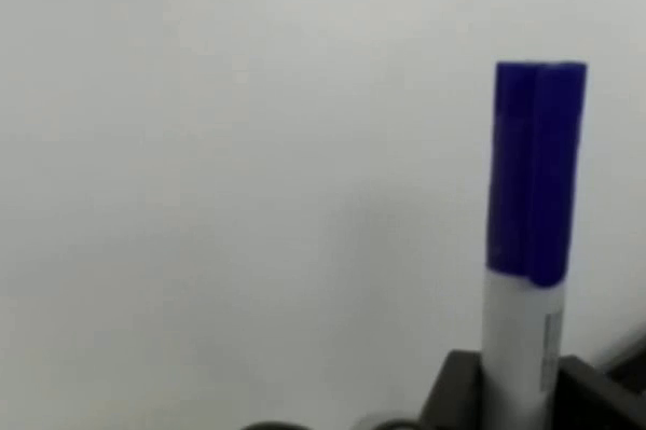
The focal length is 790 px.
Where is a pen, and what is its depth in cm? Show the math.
Location: (527, 328)
Edge pixels: (483, 306), (562, 312)
Size in the image = √((562 − 483)² + (312 − 306)²) = 79 px
Actual size ≈ 1.5 cm
Depth = focal length × actual size / size in the image = 790 × 1.5 / 79 = 15.0 cm
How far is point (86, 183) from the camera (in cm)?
23.7
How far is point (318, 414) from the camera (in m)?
0.260
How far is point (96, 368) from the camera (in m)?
0.248
